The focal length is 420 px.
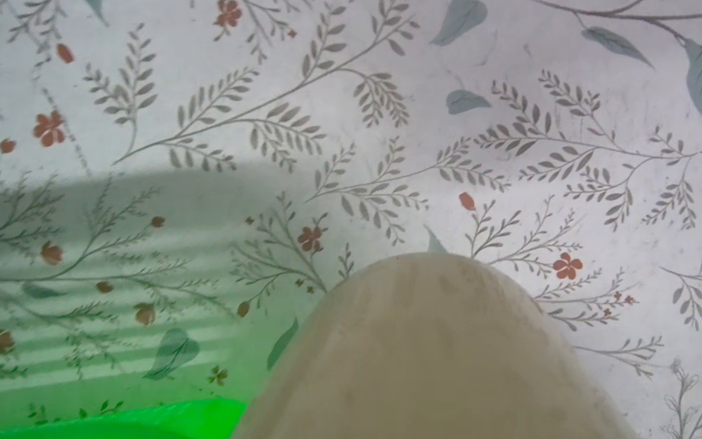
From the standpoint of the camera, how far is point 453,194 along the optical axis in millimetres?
221

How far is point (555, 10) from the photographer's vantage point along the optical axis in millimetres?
205

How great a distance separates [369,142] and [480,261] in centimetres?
8.4

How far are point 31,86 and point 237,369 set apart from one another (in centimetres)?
17.4

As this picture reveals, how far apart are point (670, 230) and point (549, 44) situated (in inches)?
4.52

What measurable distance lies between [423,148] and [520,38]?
2.90 inches

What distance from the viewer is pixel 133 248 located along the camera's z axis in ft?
0.829

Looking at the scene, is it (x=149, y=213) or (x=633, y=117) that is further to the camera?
(x=149, y=213)

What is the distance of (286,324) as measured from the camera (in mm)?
241

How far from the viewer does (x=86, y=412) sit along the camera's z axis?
0.263m

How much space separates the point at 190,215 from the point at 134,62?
78 millimetres

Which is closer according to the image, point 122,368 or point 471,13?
point 471,13

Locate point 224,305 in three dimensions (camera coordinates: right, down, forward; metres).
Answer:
(-0.065, 0.044, 0.246)

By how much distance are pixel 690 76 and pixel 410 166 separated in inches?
6.12

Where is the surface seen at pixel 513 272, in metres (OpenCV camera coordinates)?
(0.089, 0.027, 0.218)

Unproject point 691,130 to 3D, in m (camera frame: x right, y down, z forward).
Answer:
(0.181, -0.044, 0.196)

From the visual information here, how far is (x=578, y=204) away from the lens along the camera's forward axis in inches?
8.23

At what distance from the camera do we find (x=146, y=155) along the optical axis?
0.814 feet

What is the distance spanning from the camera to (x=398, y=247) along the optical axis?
0.228 meters

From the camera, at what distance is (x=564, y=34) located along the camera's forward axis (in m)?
0.205
